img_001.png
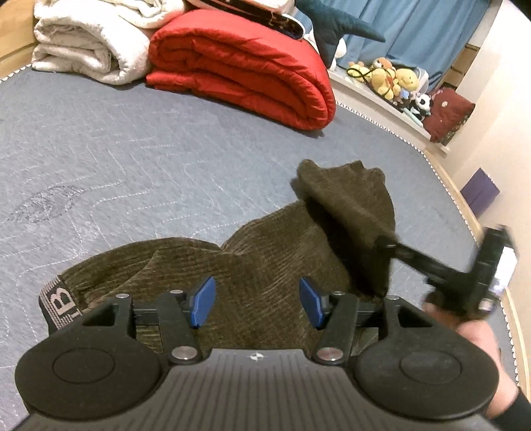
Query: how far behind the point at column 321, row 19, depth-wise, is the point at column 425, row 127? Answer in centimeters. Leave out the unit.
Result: 64
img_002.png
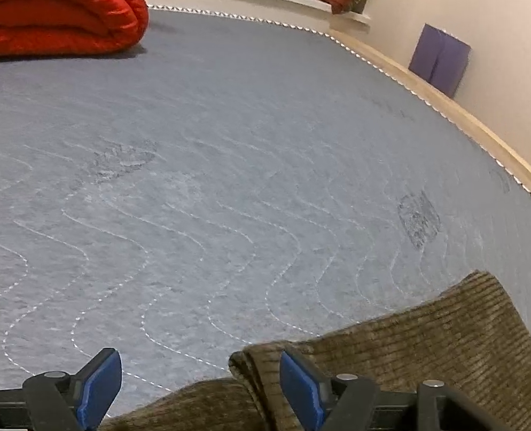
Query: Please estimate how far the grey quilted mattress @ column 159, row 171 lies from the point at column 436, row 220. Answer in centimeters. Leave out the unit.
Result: 41
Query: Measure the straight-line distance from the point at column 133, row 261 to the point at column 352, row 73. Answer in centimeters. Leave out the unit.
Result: 100
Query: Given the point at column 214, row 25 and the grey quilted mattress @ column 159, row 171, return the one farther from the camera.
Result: point at column 214, row 25
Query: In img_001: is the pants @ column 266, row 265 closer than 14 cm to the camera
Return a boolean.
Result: False
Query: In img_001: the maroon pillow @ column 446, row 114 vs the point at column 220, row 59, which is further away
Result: maroon pillow @ column 446, row 114
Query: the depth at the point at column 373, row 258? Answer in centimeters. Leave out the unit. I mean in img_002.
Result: 45
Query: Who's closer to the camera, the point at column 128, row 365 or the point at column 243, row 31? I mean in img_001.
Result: point at column 128, row 365
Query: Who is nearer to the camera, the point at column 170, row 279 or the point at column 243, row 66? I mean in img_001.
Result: point at column 170, row 279
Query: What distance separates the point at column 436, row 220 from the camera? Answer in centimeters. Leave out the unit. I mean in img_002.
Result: 58
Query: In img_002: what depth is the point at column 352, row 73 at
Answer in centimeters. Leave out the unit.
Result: 113
